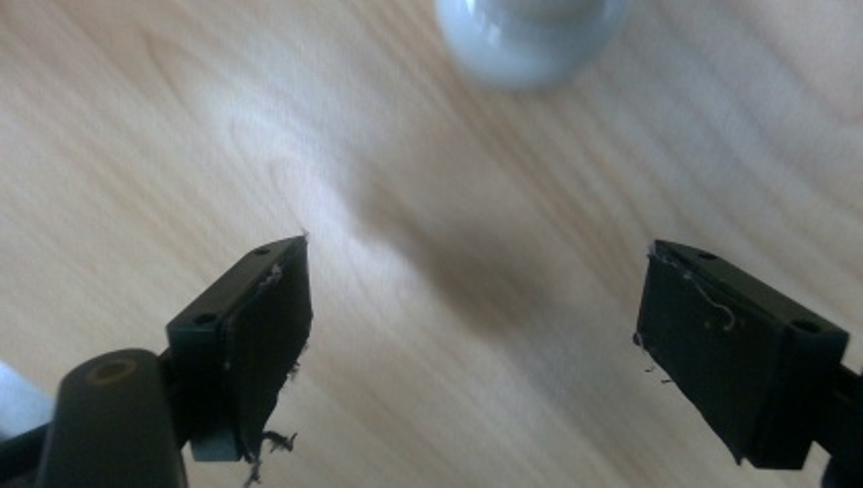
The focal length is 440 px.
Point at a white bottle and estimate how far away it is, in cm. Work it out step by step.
Pixel: (520, 41)
Edge pixels: (448, 44), (601, 44)
Size in the image = 601 - 448 = 153 px
True size ~ 3.9 cm
Depth = focal length * true size / size in the image = 440 * 3.9 / 153 = 11.2 cm
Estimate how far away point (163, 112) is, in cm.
12.5
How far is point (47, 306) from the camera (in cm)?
14.7
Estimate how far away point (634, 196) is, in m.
0.123
